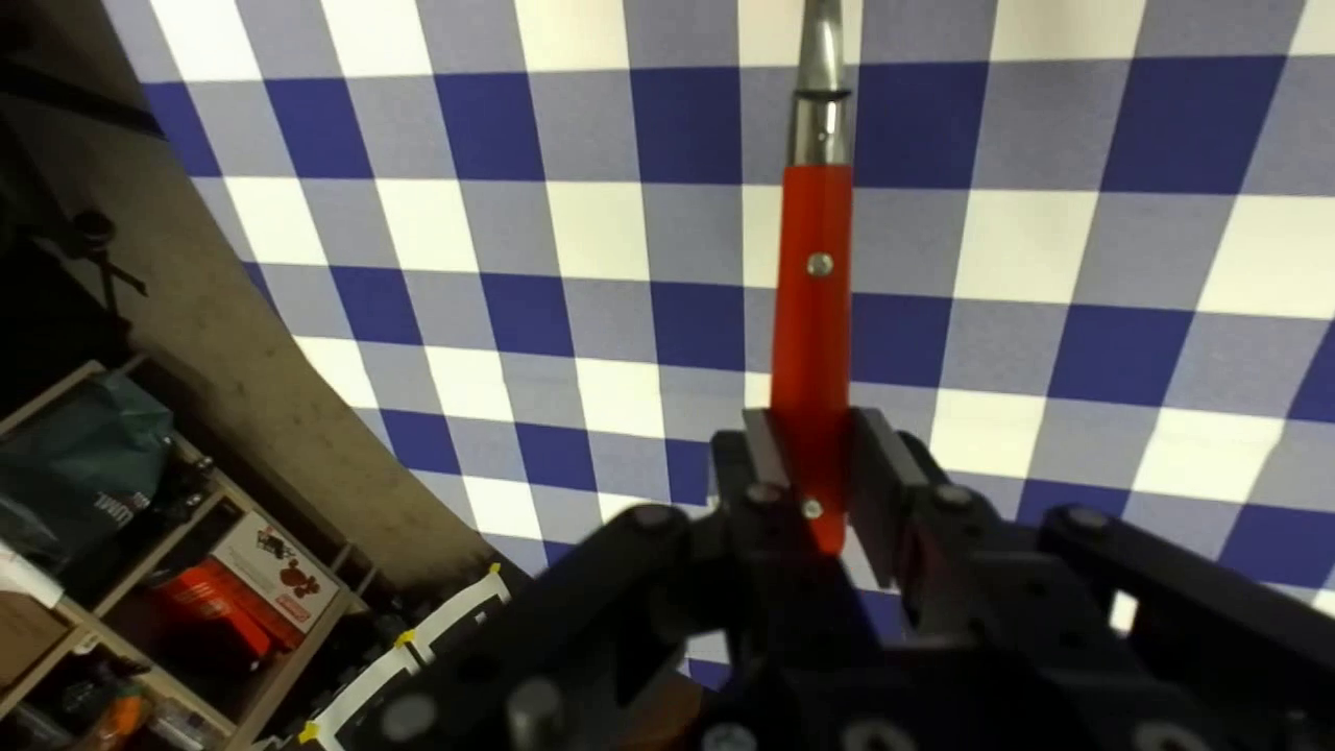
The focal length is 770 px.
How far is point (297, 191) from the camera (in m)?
0.35
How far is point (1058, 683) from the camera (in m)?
0.08
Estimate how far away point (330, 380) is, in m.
0.41
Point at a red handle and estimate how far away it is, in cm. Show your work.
Position in the image: (808, 387)
Edge pixels: (808, 497), (814, 164)
Apparent size = sqrt((814 - 808)**2 + (497 - 164)**2) = 333 px
Real size ~ 6.8 cm
Depth = focal length * real size / apparent size = 770 * 6.8 / 333 = 15.7 cm
